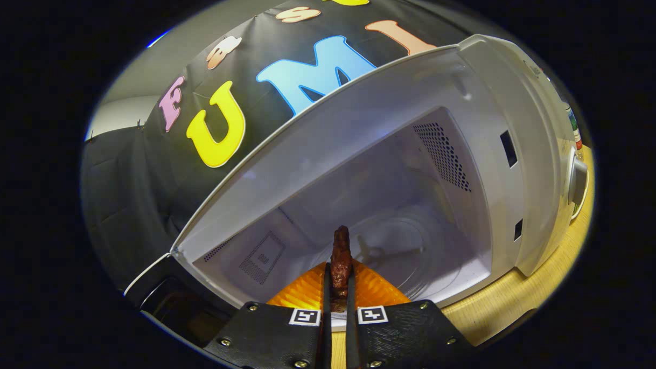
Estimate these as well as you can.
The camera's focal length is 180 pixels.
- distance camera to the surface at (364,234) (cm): 29.0
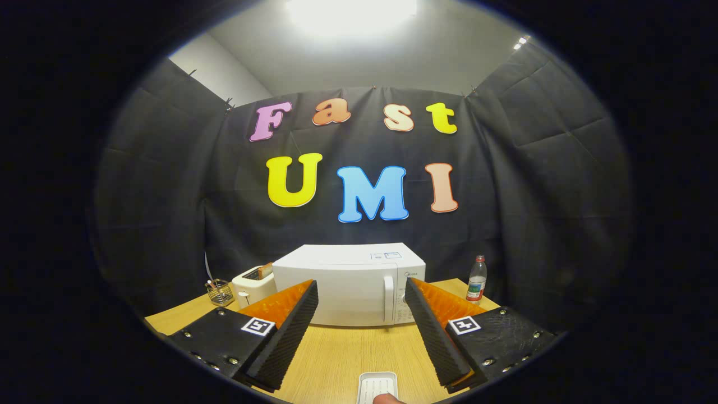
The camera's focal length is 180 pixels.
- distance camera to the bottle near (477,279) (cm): 45.5
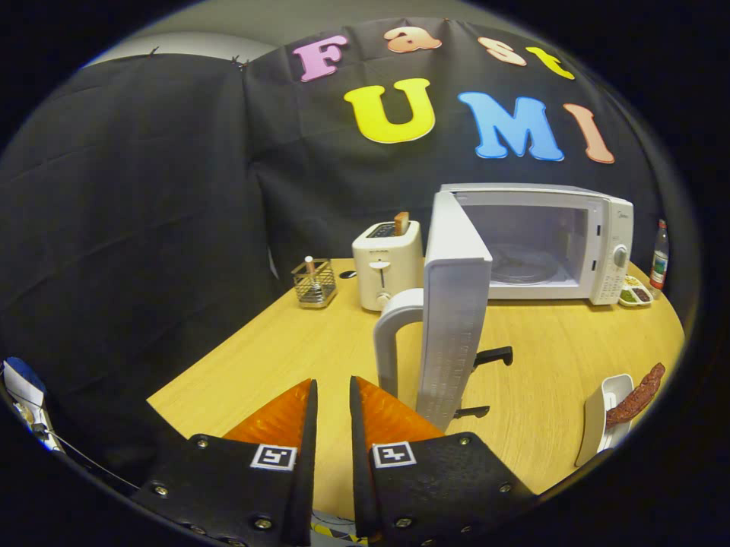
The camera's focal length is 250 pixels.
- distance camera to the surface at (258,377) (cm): 35.4
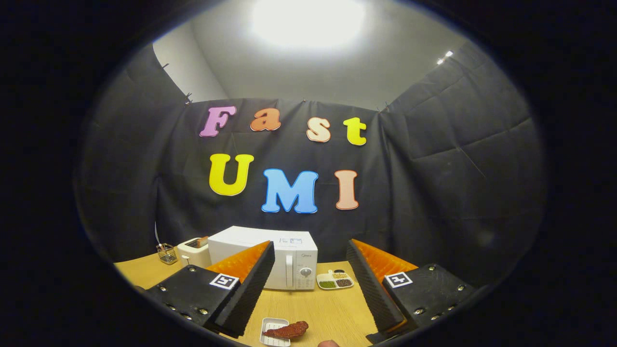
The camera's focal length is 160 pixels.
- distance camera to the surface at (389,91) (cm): 197.6
